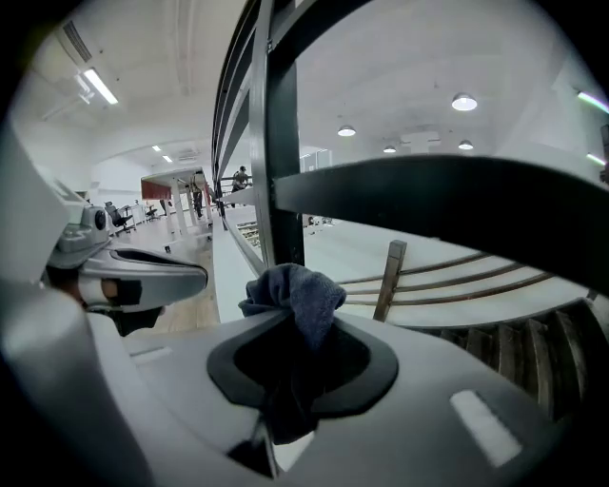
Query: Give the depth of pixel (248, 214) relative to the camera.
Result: ~384.8 cm
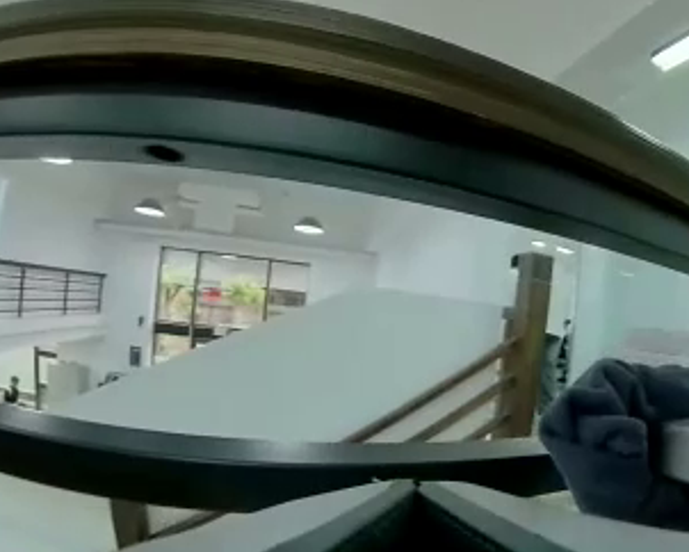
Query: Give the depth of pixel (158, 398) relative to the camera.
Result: ~151.9 cm
